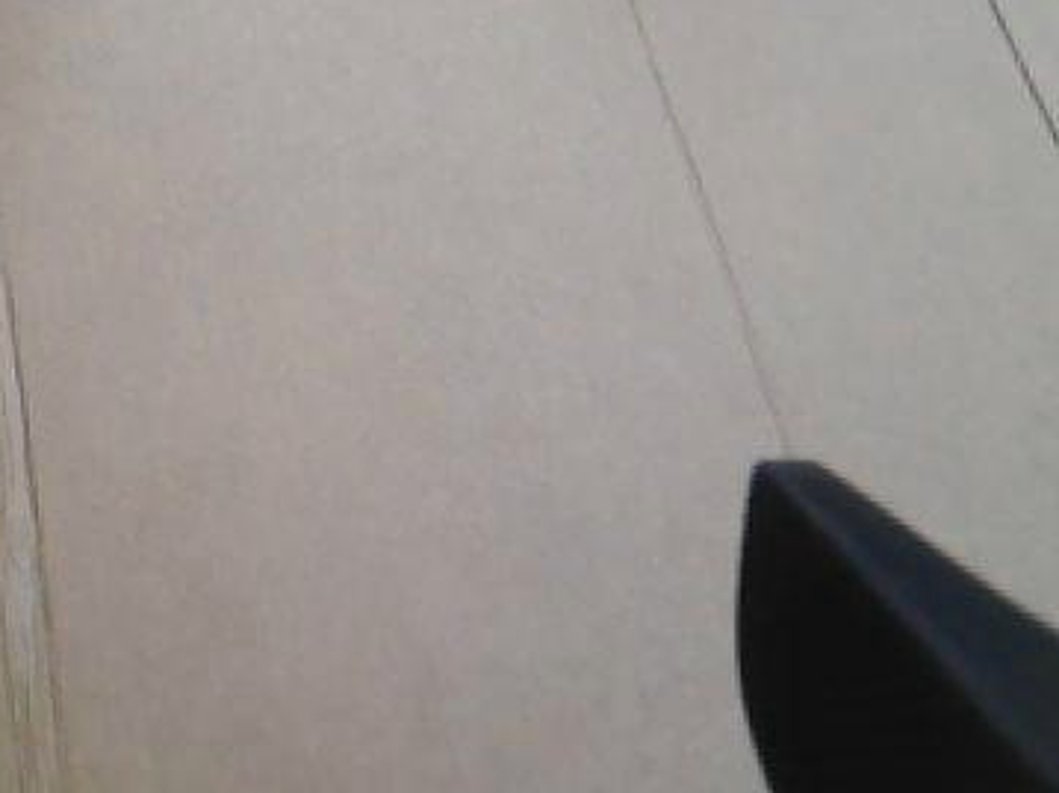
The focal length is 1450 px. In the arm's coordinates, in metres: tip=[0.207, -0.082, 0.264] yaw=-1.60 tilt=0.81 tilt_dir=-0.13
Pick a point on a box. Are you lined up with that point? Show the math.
Box: at (352, 308)
Where the gripper would land, going straight down: (250, 770)
Error right in the image ≈ 0.024 m
Error up in the image ≈ 0.104 m
Image right, in the arm's axes = (cos(yaw), sin(yaw)) = (cos(-1.60), sin(-1.60)) = (-0.029, -1.000)
Image up, in the arm's axes = (-sin(yaw), cos(yaw)) = (1.000, -0.029)
Move = error right * image right + error up * image up = 0.024 * (-0.029, -1.000) + 0.104 * (1.000, -0.029) = (0.103, -0.027) m
Target = tip + move = (0.207, -0.082) + (0.103, -0.027) = (0.310, -0.109) m
Distance to move = sqrt(0.103^2 + (-0.027)^2) = 0.106 m
Lined up (within 0.02 m)? 0.106 >= 0.02, so no
